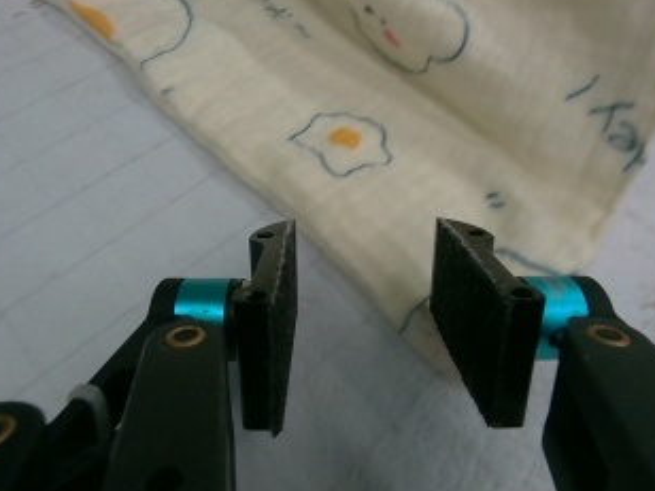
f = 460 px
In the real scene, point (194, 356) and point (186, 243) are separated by 5.9 centimetres, point to point.
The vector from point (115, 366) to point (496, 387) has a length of 5.8 centimetres.
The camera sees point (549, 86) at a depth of 12.6 centimetres.
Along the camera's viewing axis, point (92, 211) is 12.1 centimetres out.
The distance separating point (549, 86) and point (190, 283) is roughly 10.8 centimetres.
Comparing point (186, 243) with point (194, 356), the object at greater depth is point (186, 243).
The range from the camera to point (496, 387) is 7.1 centimetres.
